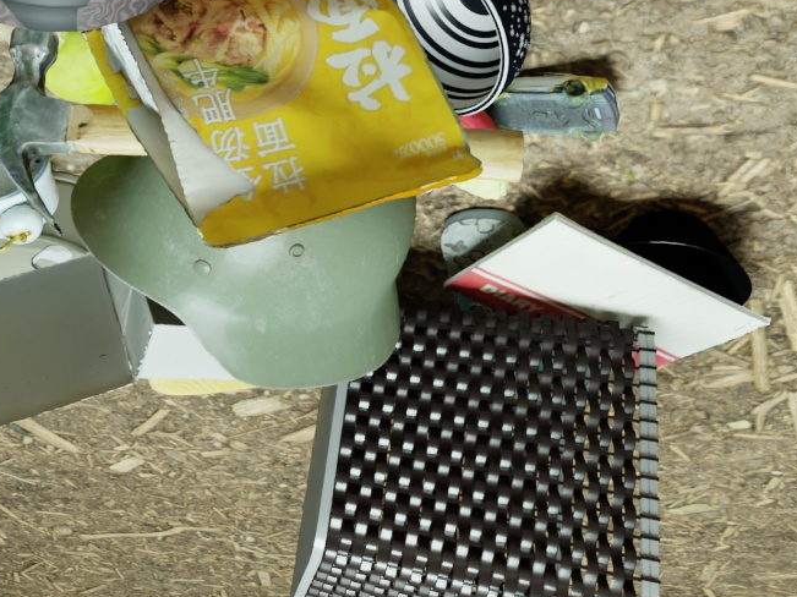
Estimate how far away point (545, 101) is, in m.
0.78
